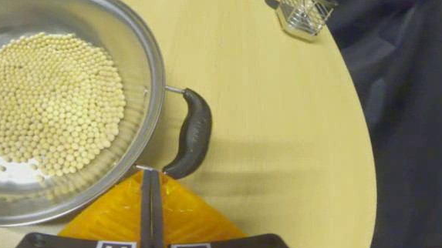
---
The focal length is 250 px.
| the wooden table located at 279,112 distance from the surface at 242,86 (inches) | 2.3 |
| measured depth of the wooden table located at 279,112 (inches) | 11.9 |
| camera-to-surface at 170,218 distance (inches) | 4.0 |
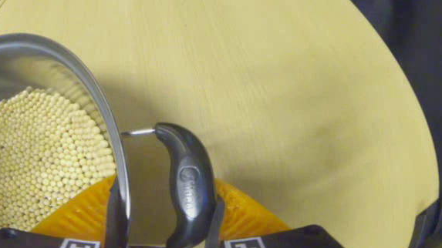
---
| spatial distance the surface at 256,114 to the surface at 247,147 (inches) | 1.5 |
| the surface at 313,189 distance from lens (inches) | 8.6 |
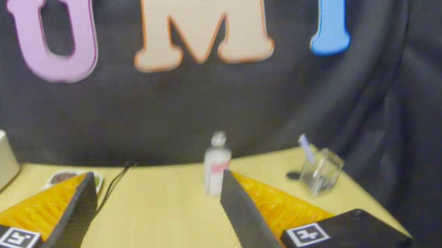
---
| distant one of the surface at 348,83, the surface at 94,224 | surface at 348,83 |
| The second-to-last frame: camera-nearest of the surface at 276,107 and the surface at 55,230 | surface at 55,230 |
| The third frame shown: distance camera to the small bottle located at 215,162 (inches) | 22.4 |
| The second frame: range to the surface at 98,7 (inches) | 12.0 |
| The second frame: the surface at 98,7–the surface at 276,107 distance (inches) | 12.2 |
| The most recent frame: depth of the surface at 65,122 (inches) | 24.3 |
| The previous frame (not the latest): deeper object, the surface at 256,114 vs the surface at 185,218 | surface at 256,114 |
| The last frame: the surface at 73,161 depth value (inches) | 27.2 |
